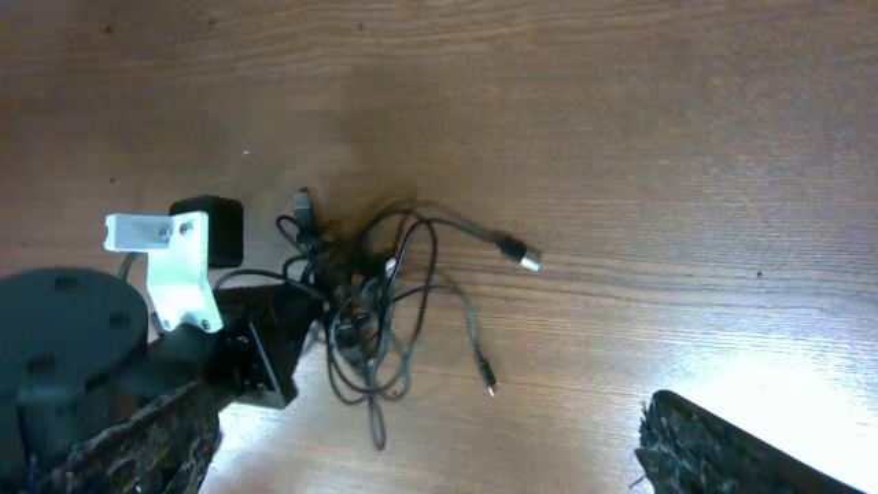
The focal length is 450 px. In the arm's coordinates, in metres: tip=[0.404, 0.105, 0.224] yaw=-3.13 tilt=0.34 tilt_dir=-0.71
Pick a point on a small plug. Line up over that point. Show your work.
Small plug: at (516, 251)
Spot straight below the gripper: (521, 230)
Offset right in the picture: about -0.003 m
Offset up in the picture: about -0.015 m
Picture right, in the arm's axes = (cos(yaw), sin(yaw)) = (cos(-3.13), sin(-3.13)) = (-1.000, -0.012)
Picture up, in the arm's axes = (-sin(yaw), cos(yaw)) = (0.012, -1.000)
Move = offset right * picture right + offset up * picture up = -0.003 * (-1.000, -0.012) + (-0.015) * (0.012, -1.000) = (0.003, 0.015) m
Target = tip + move = (0.404, 0.105) + (0.003, 0.015) = (0.407, 0.120) m
Distance to move = sqrt(0.003^2 + 0.015^2) = 0.015 m
Lined up before moving (within 0.02 m)? 0.015 < 0.02, so yes
